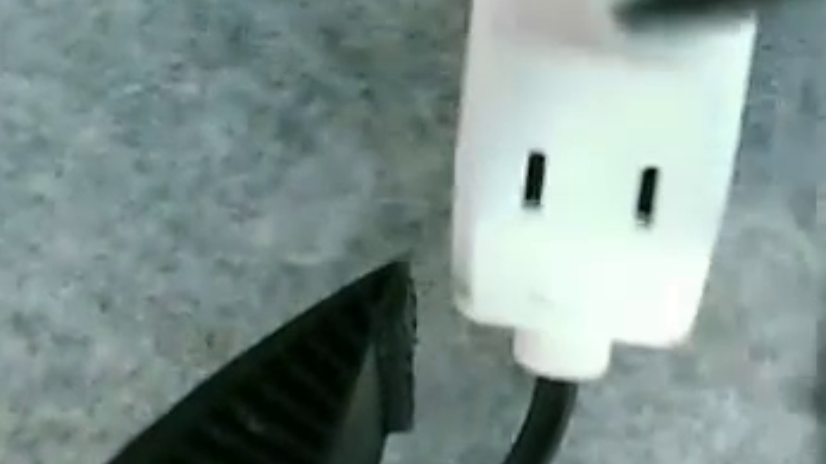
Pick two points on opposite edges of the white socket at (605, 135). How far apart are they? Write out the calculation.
Real size ~ 3.1 cm
Edges: (460, 118), (737, 151)
Size in the image = sqrt((737 - 460)**2 + (151 - 118)**2) = 279 px
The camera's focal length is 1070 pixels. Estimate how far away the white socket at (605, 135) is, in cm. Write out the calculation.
Depth = focal length * real size / size in the image = 1070 * 3.1 / 279 = 11.9 cm
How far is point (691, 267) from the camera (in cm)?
12.2
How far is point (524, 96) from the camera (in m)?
0.12
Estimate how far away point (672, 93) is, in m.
0.12
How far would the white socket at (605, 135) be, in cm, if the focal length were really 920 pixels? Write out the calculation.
Depth = focal length * real size / size in the image = 920 * 3.1 / 279 = 10.2 cm
